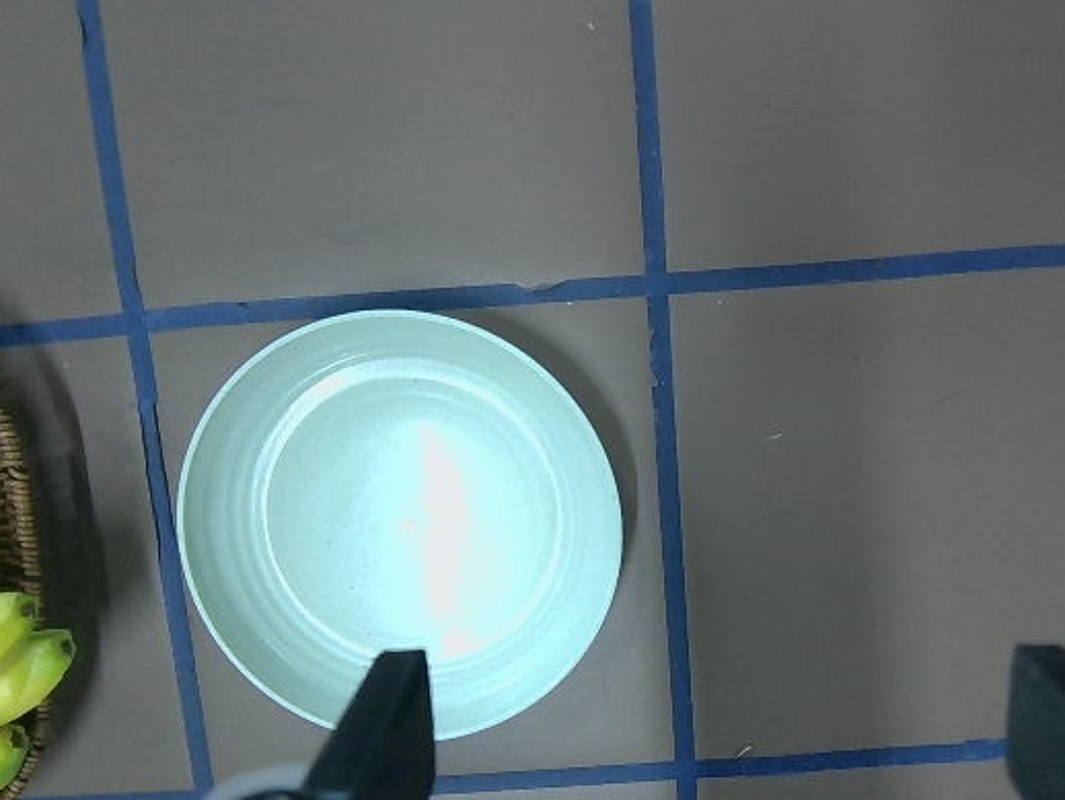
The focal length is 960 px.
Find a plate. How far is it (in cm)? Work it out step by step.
Location: (397, 488)
Endpoints: (180, 498), (622, 545)
Size in the image = √((622 - 180)² + (545 - 498)²) = 444 px
Actual size ≈ 19.9 cm
Distance from the camera = focal length × actual size / size in the image = 960 × 19.9 / 444 = 43.0 cm
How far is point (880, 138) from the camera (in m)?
0.42
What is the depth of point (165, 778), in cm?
47.6
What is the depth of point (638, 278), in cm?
43.5
